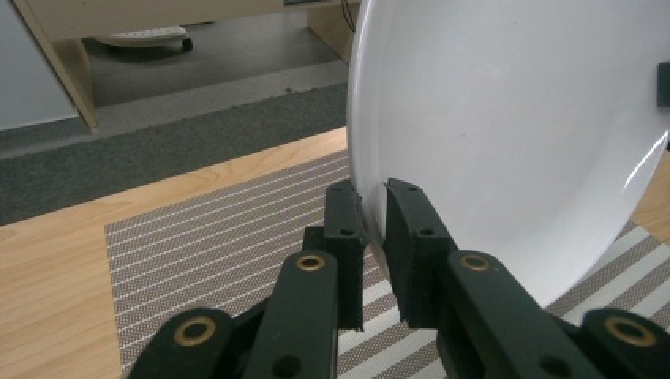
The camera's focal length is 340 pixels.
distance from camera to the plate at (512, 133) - 16.2 cm.
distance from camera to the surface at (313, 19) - 187.9 cm.
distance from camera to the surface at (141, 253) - 27.6 cm.
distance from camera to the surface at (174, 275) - 26.5 cm.
